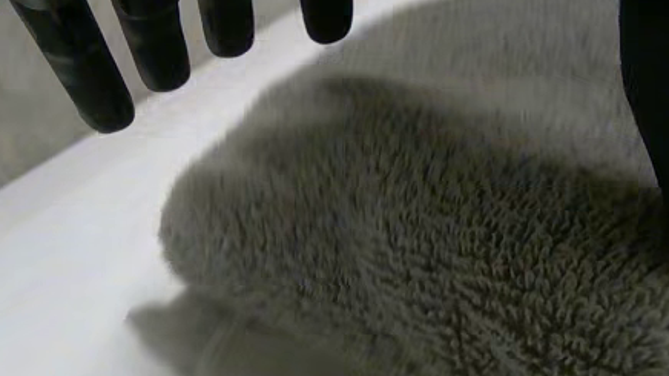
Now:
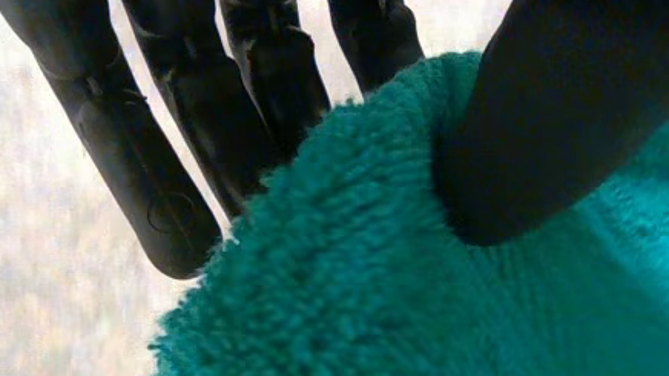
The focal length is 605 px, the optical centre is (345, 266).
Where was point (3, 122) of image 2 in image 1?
out of view
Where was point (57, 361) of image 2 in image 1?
out of view
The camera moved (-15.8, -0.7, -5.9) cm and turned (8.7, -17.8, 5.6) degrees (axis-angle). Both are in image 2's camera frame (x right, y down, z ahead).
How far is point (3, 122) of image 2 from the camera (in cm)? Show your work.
Match in image 1: out of view, so can't triangulate
Estimated depth ≈ 56.4 cm
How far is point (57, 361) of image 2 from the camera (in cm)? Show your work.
Match in image 1: out of view, so can't triangulate
Estimated depth ≈ 59.2 cm
